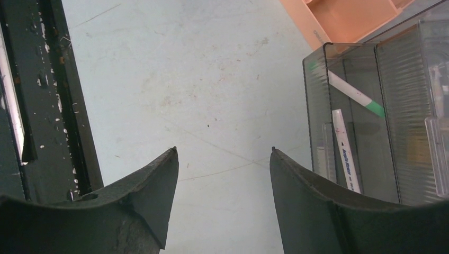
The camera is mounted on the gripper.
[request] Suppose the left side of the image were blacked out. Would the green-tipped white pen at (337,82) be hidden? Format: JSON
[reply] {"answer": "no"}
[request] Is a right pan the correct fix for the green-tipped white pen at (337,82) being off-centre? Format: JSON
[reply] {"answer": "yes"}
